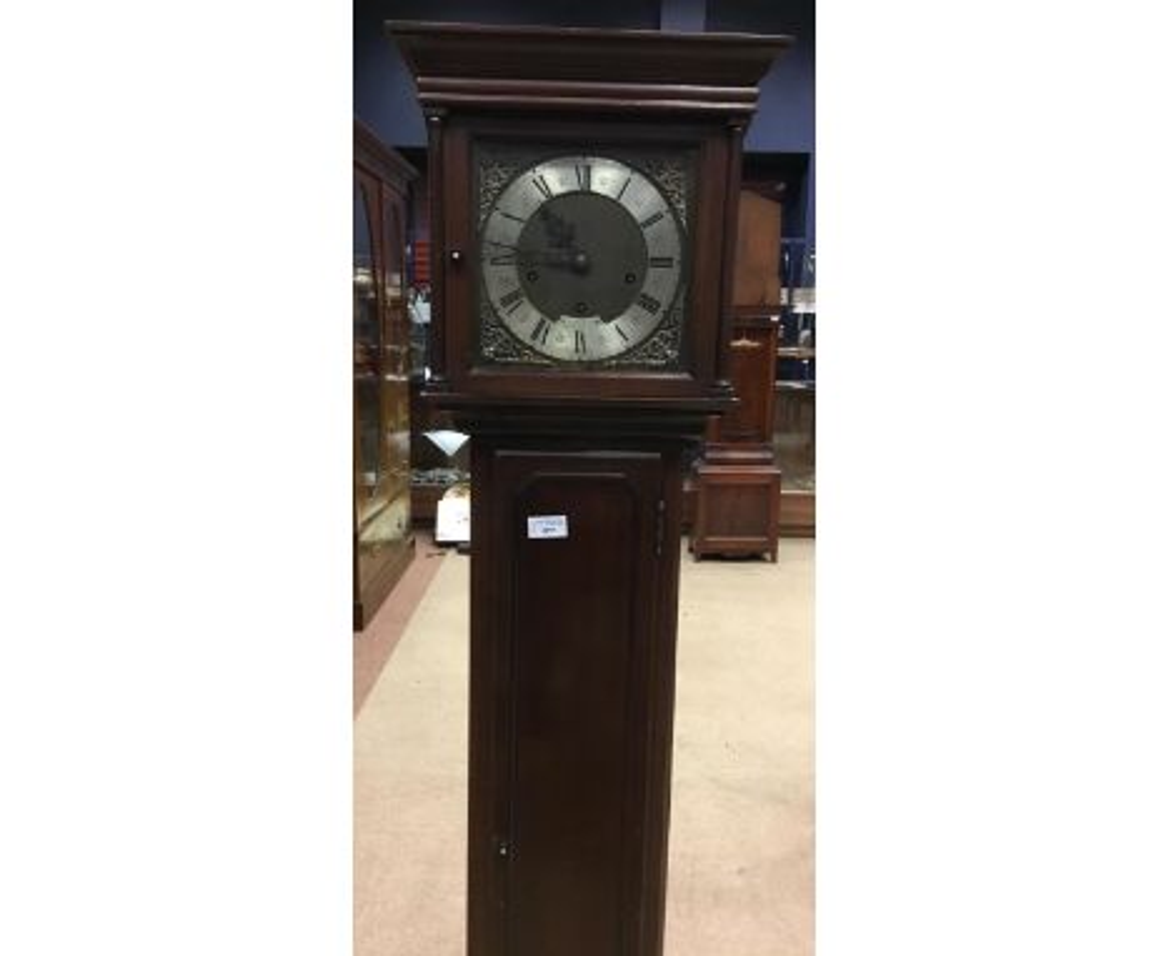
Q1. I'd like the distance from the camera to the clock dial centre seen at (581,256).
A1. 5 ft.

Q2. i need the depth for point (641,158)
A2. 5 ft.

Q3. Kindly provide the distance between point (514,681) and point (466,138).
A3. 2 ft.

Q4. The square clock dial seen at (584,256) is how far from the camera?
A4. 5 ft.

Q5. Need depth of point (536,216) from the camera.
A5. 5 ft.

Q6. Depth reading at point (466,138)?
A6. 5 ft.

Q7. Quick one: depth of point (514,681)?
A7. 5 ft.

